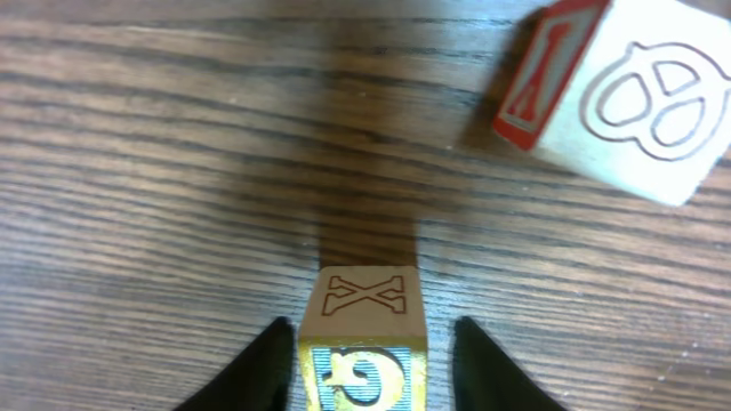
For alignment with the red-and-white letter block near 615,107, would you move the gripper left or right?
Right

